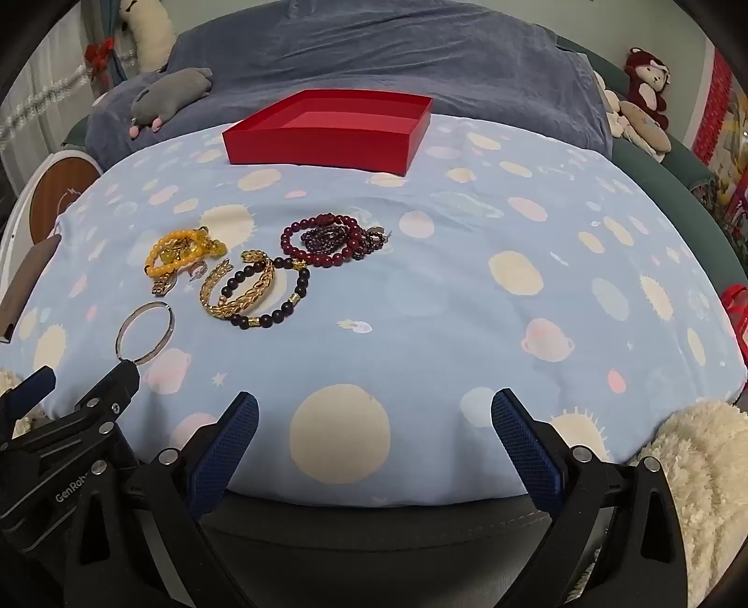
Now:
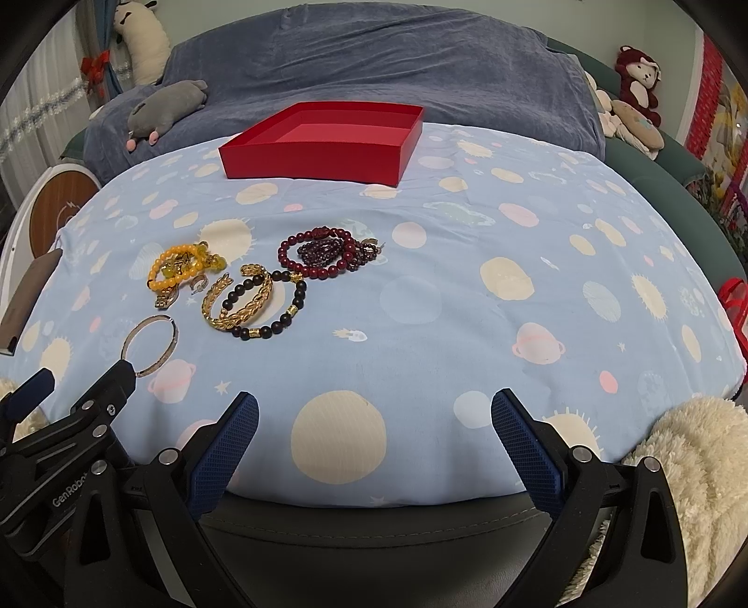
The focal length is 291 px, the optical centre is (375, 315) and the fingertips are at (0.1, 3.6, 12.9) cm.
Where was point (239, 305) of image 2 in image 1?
[239, 293]
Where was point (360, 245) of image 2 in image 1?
[366, 233]
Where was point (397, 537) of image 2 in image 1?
[400, 539]
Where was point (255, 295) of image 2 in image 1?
[256, 282]
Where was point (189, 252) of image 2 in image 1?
[188, 237]
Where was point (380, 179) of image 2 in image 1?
[388, 167]
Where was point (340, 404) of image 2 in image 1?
[342, 399]
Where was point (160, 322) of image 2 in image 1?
[157, 308]
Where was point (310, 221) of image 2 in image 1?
[314, 208]
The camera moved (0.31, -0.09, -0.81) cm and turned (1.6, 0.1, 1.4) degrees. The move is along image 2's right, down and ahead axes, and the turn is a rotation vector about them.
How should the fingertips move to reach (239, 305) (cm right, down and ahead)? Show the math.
In image 1: (239, 293)
Lens distortion: small
With the camera's turn undone = (239, 293) rotated by (-1.6, -0.1, -1.4) degrees = (238, 304)
Disparity in x = 238 - 239 = -1 px, too small to triangulate
Depth by eye ≈ 20.0 cm
Right of the camera ≈ -10.1 cm
Down from the camera ≈ -0.7 cm
Offset = (right, down, depth) - fingertips = (-10.1, -0.7, 20.0) - (0.1, 3.6, 12.9) = (-10.2, -4.3, 7.1) cm
Between the fingers? no
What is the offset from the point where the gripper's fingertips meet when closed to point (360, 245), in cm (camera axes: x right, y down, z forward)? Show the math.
In image 1: (366, 233)
Lens distortion: small
With the camera's turn undone = (366, 233) rotated by (-1.6, -0.1, -1.4) degrees = (364, 242)
Disparity in x = 364 - 360 = 4 px, too small to triangulate
Depth by eye ≈ 22.8 cm
Right of the camera = (x - centre x) * depth / focal length = (360 - 375) * 22.8 / 291 = -1.2 cm
Down from the camera = (y - centre y) * depth / focal length = (245 - 315) * 22.8 / 291 = -5.5 cm
Offset = (right, down, depth) - fingertips = (-1.2, -5.5, 22.8) - (0.1, 3.6, 12.9) = (-1.3, -9.1, 9.9) cm
Between the fingers? no
